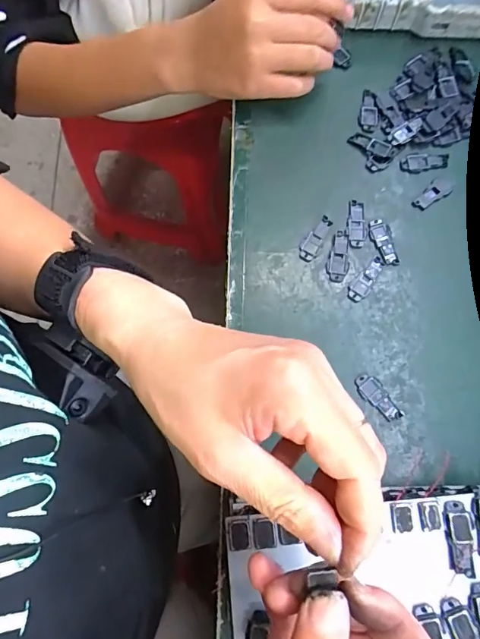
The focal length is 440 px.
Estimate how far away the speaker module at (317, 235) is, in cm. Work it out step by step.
Opposite edges: (326, 215), (302, 260)
Real span ≈ 4.1 cm
Span in pixels = √((326 − 302)² + (260 − 215)²) = 51 px
Distance = focal length × real span / span in pixels = 440 × 4.1 / 51 = 35.4 cm
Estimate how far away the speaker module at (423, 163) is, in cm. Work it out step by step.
Opposite edges: (399, 163), (447, 163)
Real span ≈ 4.1 cm
Span in pixels = 447 − 399 = 48 px
Distance = focal length × real span / span in pixels = 440 × 4.1 / 48 = 37.6 cm
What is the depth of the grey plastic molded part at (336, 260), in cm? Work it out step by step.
Opposite edges: (345, 231), (332, 282)
Real span ≈ 4.2 cm
Span in pixels = √((345 − 332)² + (282 − 231)²) = 53 px
Distance = focal length × real span / span in pixels = 440 × 4.2 / 53 = 34.9 cm
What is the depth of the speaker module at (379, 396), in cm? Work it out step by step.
Opposite edges: (360, 376), (393, 421)
Real span ≈ 4.1 cm
Span in pixels = √((393 − 360)² + (421 − 376)²) = 56 px
Distance = focal length × real span / span in pixels = 440 × 4.1 / 56 = 32.2 cm
